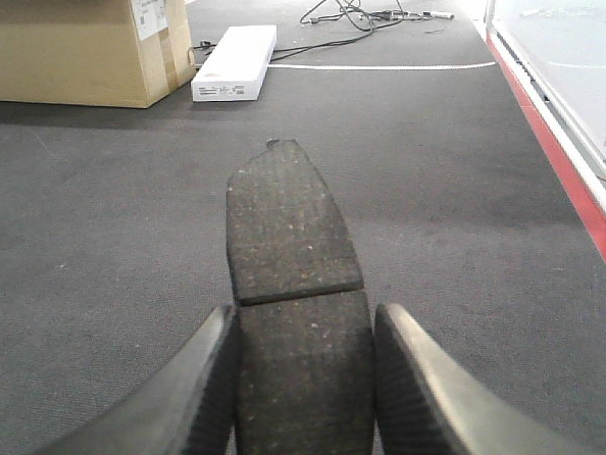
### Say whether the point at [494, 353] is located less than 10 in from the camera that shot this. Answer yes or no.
no

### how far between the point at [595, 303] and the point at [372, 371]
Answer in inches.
17.3 in

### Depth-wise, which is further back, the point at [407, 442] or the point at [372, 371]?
the point at [372, 371]

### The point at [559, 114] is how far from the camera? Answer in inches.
34.5 in

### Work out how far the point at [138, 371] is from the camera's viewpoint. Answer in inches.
16.9 in

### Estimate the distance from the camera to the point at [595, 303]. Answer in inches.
18.5 in

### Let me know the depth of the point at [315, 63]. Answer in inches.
49.6 in

